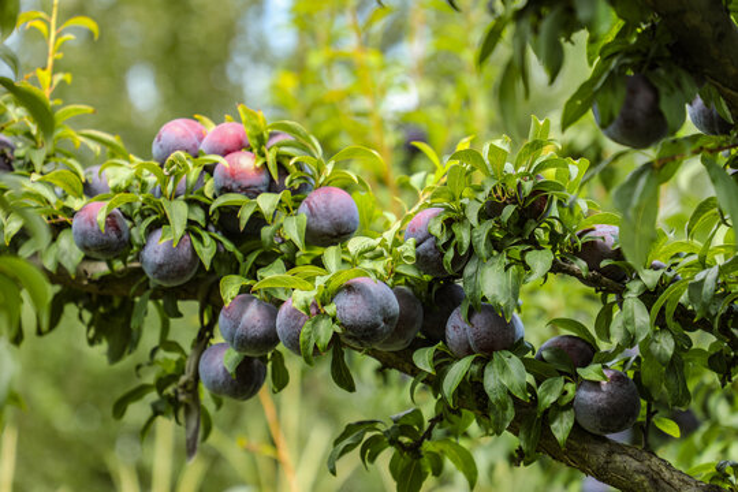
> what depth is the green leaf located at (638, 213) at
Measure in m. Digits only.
0.676
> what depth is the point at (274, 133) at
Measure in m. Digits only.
0.991
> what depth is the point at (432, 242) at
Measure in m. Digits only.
0.875
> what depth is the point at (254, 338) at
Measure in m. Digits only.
0.907
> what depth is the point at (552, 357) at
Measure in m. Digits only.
0.889
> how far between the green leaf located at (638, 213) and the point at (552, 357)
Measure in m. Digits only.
0.243
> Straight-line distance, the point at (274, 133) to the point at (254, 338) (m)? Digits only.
0.204
